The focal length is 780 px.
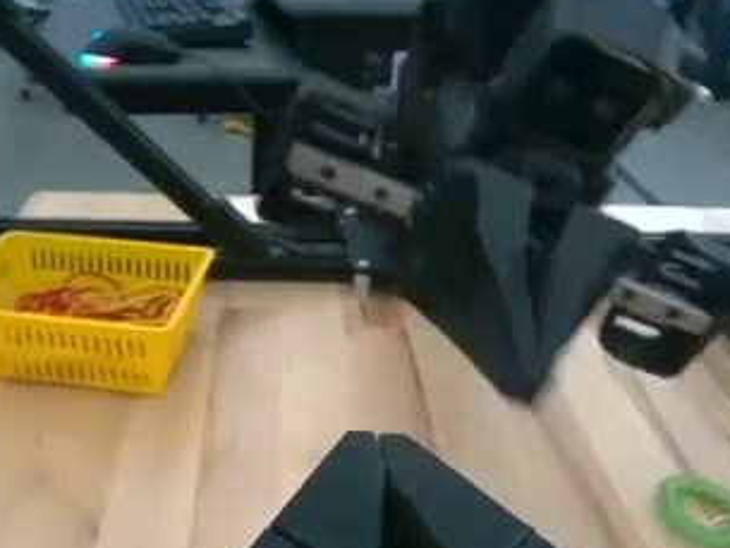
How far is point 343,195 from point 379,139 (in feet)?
0.078

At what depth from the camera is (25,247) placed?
53.6 cm

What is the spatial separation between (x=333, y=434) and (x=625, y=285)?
215 millimetres

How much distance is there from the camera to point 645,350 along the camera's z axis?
0.317 meters

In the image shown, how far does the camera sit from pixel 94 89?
0.559 m

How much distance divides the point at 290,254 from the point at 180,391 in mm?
178

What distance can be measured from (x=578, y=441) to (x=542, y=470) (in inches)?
1.52

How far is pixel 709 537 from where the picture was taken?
1.302 feet

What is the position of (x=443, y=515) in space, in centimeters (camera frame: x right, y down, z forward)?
(0.8, 2.5, 7.8)

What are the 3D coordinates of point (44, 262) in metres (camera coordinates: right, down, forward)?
(-0.228, -0.009, 0.540)

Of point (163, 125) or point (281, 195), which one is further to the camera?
point (163, 125)

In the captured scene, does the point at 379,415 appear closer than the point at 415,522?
No

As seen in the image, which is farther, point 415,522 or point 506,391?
point 506,391

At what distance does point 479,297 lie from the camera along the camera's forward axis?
249 mm

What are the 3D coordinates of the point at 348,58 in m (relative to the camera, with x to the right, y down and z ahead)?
(-0.023, -0.269, 1.001)

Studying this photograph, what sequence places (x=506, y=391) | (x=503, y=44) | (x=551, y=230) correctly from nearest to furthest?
(x=506, y=391) < (x=551, y=230) < (x=503, y=44)

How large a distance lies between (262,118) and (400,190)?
0.766m

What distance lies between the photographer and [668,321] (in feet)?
0.996

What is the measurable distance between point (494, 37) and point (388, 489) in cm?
27.3

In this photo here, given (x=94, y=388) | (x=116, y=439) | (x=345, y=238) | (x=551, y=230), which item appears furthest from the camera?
(x=345, y=238)

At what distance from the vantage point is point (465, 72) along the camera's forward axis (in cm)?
34.2

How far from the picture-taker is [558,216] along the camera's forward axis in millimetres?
281

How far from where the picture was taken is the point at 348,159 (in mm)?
285
